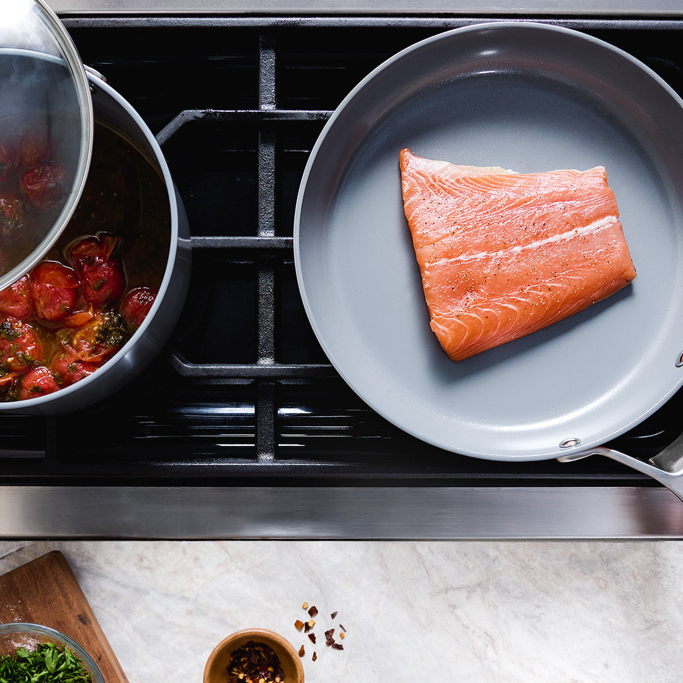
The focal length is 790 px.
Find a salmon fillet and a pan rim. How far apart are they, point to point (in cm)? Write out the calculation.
Salmon fillet: pixel (509, 248), depth ≈ 50.4 cm
Pan rim: pixel (334, 354), depth ≈ 48.8 cm
Offset across the image ≈ 13.1 cm
Depth offset = 50.4 - 48.8 = 1.6 cm
Straight-line distance = √(offset across the image² + depth offset²) = √(13.1² + 1.6²) = 13.2 cm
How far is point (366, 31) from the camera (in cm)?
50.6
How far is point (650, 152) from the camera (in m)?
0.513
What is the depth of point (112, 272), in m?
0.467
